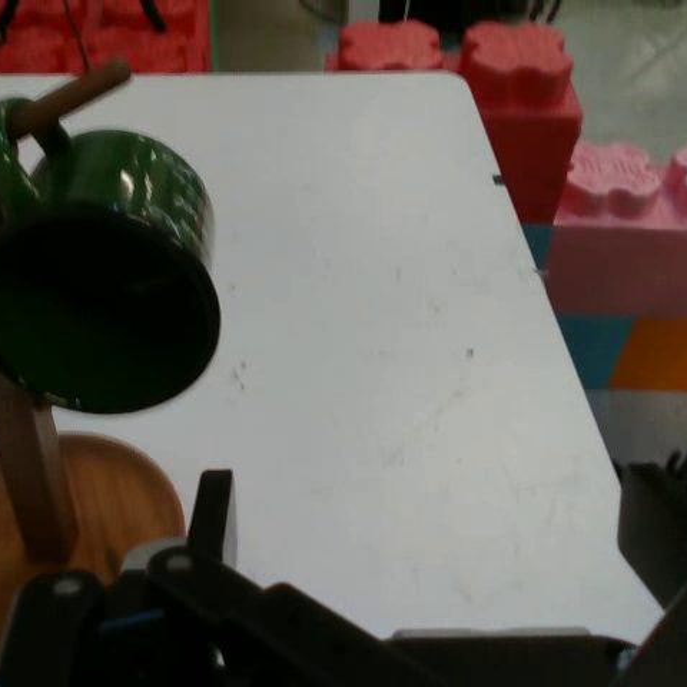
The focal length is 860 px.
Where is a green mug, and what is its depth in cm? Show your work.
Location: (90, 304)
Endpoints: (82, 410), (106, 130)
Span in the image = sqrt((106 - 82)^2 + (410 - 130)^2) = 281 px
Actual span: about 10.6 cm
Depth = focal length * actual span / span in the image = 860 * 10.6 / 281 = 32.4 cm
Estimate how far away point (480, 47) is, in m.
1.047
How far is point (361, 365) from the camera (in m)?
0.606
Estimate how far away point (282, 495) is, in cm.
52.6
